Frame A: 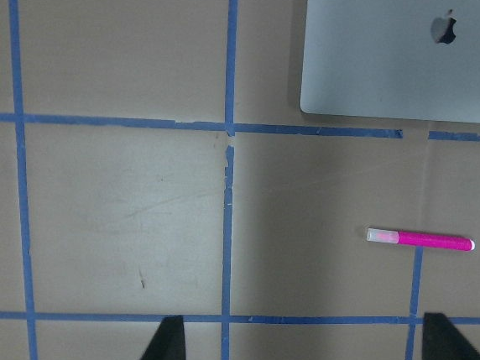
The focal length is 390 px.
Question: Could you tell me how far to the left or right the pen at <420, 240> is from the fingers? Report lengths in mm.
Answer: 169 millimeters right

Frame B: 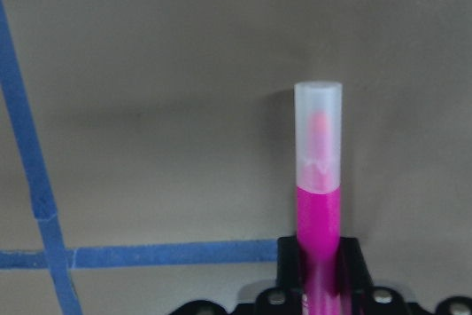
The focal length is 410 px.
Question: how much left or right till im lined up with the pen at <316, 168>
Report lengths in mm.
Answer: 2 millimeters left

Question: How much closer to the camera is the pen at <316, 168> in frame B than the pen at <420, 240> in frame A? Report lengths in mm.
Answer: 338 millimeters

